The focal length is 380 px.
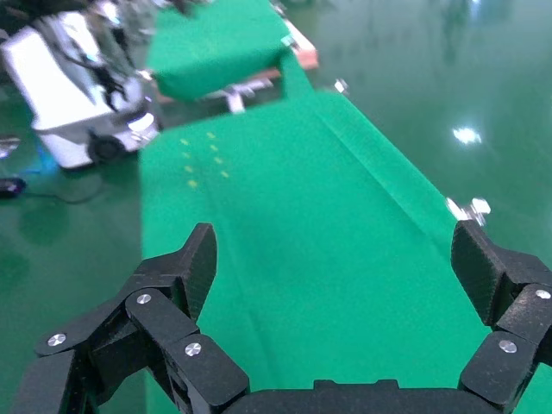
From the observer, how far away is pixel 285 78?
141.5cm

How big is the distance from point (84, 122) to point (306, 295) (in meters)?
1.69

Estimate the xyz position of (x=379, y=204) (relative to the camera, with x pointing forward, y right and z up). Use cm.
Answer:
(69.2, 19.4, 0.4)

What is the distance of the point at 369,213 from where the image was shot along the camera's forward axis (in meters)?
0.68

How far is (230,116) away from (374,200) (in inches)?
20.24

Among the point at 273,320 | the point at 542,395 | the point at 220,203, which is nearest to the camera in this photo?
the point at 542,395

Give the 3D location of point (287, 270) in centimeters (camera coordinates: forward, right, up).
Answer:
(63.4, 2.1, -10.7)

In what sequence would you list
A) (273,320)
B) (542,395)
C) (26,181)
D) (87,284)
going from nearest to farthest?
(542,395), (273,320), (87,284), (26,181)

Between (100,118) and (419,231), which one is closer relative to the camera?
(419,231)

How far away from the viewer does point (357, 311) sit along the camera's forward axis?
549mm

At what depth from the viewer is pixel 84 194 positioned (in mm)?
1859

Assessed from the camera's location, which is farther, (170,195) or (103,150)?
(103,150)

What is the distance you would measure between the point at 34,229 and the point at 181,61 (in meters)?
1.01

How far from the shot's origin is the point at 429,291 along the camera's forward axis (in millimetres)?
542

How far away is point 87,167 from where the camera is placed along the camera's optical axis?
2.02 meters

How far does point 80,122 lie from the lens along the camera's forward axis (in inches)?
73.69

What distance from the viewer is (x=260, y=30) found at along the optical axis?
1432mm

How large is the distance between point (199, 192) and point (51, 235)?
1176 millimetres

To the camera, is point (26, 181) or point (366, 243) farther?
point (26, 181)

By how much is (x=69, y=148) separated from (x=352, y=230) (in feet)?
5.72

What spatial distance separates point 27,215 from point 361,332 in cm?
181.0

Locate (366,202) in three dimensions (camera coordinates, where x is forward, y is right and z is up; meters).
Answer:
(0.705, 0.172, 0.009)

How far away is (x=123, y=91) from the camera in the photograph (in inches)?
73.13
